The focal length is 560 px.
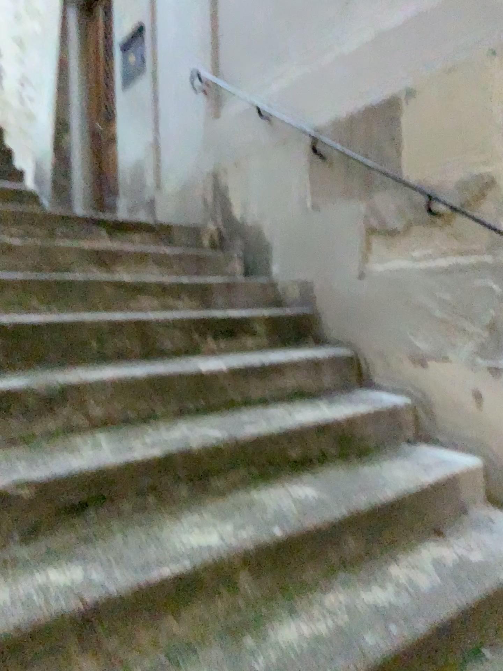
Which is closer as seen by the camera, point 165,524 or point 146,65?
point 165,524

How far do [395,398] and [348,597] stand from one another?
1.02m

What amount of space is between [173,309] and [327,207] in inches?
32.7

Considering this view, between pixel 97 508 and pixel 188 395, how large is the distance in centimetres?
59

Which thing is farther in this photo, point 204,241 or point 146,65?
point 146,65

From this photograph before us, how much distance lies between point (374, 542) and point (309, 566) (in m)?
0.25

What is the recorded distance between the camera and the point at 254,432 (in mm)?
1710

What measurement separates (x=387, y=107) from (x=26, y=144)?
8.32ft

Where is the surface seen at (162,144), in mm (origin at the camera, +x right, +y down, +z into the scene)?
(-606, -1267, 3859)

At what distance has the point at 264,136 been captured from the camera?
2.92 metres

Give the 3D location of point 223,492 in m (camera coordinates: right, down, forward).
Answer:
(-0.08, 0.47, 1.60)

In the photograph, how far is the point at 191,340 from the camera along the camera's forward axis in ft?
7.54

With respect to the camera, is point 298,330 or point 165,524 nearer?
point 165,524

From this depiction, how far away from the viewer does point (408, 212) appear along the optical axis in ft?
7.06

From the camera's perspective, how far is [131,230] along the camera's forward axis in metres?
3.08

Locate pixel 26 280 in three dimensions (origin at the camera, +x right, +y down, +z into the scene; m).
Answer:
(-0.89, -0.19, 2.22)

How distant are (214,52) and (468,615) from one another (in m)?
3.28

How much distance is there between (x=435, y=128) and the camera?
2.03 metres

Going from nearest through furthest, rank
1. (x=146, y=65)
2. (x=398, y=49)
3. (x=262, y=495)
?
(x=262, y=495) → (x=398, y=49) → (x=146, y=65)

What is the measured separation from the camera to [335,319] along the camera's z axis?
2520 millimetres

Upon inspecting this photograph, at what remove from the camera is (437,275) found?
206cm

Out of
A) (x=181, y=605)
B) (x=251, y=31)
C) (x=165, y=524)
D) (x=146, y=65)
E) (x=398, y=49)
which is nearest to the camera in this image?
(x=181, y=605)

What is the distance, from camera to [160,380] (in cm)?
190
